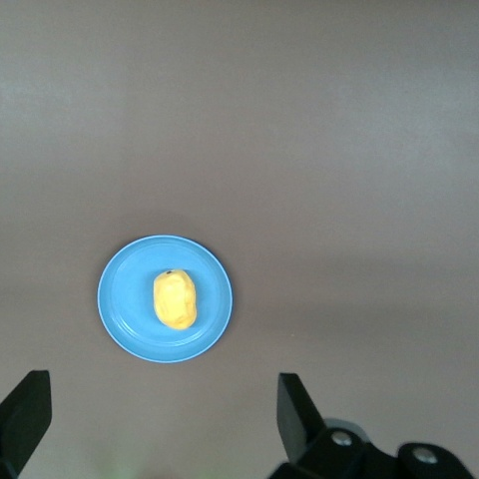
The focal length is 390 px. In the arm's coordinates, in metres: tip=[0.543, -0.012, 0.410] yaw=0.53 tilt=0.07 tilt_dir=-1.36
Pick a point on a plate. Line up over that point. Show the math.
Plate: at (125, 291)
Spot straight below the gripper: (188, 230)
Offset right in the image: about -0.097 m
Offset up in the image: about -0.091 m
Image right, in the arm's axes = (cos(yaw), sin(yaw)) = (cos(0.53), sin(0.53)) = (0.863, 0.506)
Image up, in the arm's axes = (-sin(yaw), cos(yaw)) = (-0.506, 0.863)
Move = offset right * image right + offset up * image up = -0.097 * (0.863, 0.506) + (-0.091) * (-0.506, 0.863) = (-0.038, -0.128) m
New position = tip + move = (0.543, -0.012) + (-0.038, -0.128) = (0.505, -0.140) m
Length of the move = sqrt((-0.038)^2 + (-0.128)^2) = 0.134 m
Lined up to begin with (within 0.02 m)? 0.134 >= 0.02, so no
